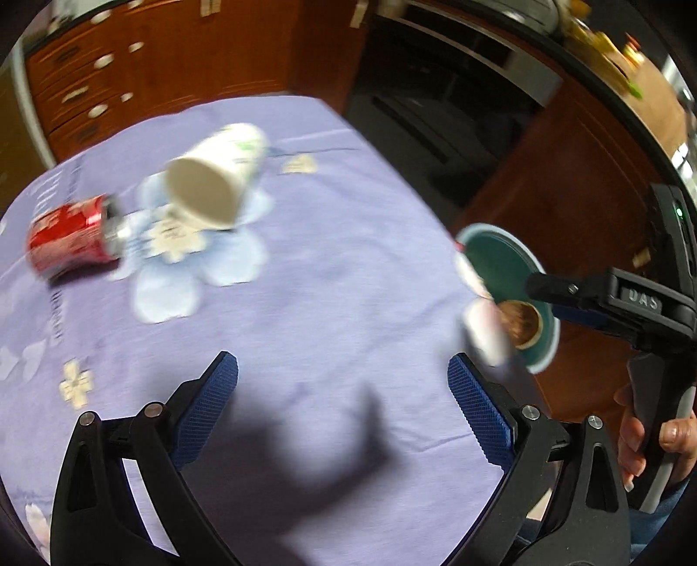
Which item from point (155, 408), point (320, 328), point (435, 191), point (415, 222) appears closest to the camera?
point (155, 408)

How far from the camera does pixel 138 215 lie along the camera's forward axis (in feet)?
0.629

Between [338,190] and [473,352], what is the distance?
19.7cm

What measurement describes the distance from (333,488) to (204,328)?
140mm

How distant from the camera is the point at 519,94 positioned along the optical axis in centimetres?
35.2

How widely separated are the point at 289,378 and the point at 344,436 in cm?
5.3

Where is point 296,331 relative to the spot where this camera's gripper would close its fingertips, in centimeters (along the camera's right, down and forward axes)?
(-3.1, -0.1, 5.2)

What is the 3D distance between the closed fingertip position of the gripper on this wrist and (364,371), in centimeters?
5.8

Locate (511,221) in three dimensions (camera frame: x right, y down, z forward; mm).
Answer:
(402, -145, 524)

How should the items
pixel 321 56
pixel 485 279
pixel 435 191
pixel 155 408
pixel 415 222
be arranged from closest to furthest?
1. pixel 155 408
2. pixel 415 222
3. pixel 485 279
4. pixel 435 191
5. pixel 321 56

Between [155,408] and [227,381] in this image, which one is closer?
[155,408]

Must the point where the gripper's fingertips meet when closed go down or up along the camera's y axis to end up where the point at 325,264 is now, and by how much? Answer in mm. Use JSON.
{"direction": "up", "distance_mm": 50}

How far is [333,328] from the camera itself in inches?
7.45

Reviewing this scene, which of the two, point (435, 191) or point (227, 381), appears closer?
point (227, 381)

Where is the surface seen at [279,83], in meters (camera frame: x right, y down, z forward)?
(-0.308, -1.022, 1.065)

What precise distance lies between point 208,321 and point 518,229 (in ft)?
2.075

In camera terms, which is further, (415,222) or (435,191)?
(435,191)

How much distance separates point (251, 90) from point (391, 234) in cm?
129.7

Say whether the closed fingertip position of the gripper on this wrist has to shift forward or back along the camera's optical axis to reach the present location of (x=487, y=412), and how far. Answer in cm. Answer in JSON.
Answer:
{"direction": "back", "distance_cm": 5.7}

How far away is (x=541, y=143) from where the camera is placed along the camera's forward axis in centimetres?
37.2

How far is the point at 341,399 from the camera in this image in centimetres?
16.7

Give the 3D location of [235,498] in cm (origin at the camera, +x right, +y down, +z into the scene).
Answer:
(-6.7, 13.7, 12.0)

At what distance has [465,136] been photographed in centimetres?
53.2

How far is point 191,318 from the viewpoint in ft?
0.554

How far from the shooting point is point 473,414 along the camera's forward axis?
0.084 meters

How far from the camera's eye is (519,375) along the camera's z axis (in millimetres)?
202

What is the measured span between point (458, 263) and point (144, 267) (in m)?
0.284
